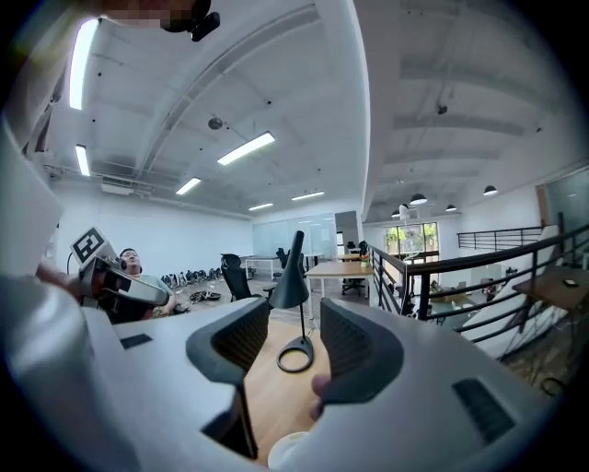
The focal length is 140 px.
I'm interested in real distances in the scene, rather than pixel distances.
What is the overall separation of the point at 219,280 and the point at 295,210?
4.160 meters

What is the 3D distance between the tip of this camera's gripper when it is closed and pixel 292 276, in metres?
0.381

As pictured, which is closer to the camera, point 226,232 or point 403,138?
point 403,138

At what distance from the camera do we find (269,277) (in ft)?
16.221

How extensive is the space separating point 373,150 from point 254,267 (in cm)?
562.5

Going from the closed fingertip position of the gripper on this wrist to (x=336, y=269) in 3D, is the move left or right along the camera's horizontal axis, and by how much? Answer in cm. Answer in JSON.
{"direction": "right", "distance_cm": 65.4}

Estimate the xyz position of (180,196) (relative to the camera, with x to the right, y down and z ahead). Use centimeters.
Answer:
(-403.7, -124.9, 391.3)

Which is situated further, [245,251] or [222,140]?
[245,251]

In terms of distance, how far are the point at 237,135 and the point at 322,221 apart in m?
4.176

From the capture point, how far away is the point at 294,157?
360.1cm

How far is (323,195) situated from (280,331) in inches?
210.67

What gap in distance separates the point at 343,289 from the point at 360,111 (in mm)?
3854

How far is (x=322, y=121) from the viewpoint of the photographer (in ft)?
7.720

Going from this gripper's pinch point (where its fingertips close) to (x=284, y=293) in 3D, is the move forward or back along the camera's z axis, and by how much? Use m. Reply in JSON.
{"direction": "forward", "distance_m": 0.329}

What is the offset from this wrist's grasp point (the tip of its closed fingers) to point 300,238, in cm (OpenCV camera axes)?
(2.5, -2.9, 48.0)

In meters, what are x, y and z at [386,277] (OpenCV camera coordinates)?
(1.337, 0.663, 1.794)

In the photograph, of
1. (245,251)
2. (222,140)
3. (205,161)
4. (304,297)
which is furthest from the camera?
(245,251)

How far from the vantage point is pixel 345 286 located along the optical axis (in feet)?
10.302

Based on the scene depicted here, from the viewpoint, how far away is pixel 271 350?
49.7 cm

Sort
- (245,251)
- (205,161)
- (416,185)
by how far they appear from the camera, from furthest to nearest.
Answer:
1. (245,251)
2. (416,185)
3. (205,161)

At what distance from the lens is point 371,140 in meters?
1.108

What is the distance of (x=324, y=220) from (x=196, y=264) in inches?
205.56

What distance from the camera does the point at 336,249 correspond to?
5271 mm

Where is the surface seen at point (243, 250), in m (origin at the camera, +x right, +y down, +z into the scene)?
(-2.470, 0.826, 6.163)

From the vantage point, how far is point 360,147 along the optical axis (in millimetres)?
3089

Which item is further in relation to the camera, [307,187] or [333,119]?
[307,187]

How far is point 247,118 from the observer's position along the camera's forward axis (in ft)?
7.012
